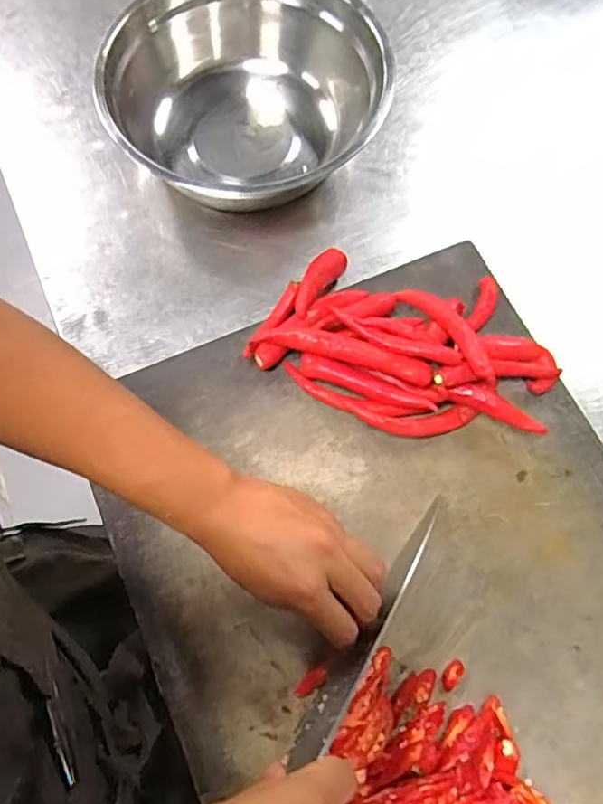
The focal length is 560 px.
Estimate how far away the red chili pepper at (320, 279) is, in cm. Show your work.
Edge pixels: (344, 253), (294, 308)
Real size: about 6.3 cm
Size in pixels = sqrt((344 - 294)^2 + (308 - 253)^2) = 74 px
Depth = focal length * real size / size in pixels = 560 * 6.3 / 74 = 47.7 cm
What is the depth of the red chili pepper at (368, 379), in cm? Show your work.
Edge pixels: (299, 366), (437, 406)
Real size: about 11.2 cm
Size in pixels = sqrt((437 - 299)^2 + (406 - 366)^2) = 144 px
Depth = focal length * real size / size in pixels = 560 * 11.2 / 144 = 43.6 cm
